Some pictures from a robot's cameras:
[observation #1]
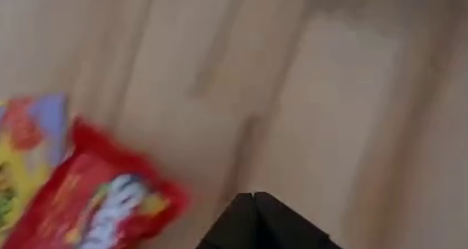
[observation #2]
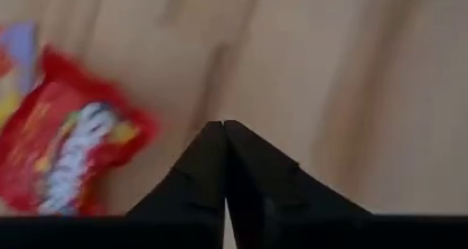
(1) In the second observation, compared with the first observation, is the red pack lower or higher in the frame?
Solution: Higher
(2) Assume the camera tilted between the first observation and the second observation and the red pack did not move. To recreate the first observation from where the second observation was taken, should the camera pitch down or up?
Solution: Up
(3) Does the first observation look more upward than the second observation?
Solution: Yes
